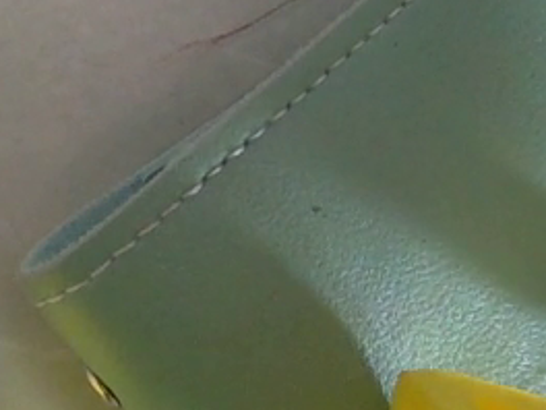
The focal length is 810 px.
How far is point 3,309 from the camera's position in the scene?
3.67 inches

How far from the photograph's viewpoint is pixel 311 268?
9.0 centimetres

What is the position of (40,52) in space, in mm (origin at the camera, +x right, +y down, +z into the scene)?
(-27, -17, 90)

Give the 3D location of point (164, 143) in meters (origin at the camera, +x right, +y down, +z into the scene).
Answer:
(-0.013, -0.007, 0.098)

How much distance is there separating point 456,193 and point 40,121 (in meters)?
0.049

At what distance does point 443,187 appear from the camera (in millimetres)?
96

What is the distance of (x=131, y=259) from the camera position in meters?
0.083

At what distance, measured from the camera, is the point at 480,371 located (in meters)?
0.102

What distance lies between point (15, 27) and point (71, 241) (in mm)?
25

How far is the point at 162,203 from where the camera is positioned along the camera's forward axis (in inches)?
3.28

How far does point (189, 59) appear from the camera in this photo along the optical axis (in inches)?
3.85

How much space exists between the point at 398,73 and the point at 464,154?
0.042 feet

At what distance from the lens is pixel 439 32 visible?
3.68 inches

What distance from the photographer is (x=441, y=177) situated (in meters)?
0.096

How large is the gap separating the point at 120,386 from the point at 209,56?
0.040 meters

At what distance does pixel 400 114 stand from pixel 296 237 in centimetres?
1.8

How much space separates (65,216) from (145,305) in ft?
0.058

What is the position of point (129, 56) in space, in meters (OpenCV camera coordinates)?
(-0.017, -0.018, 0.094)
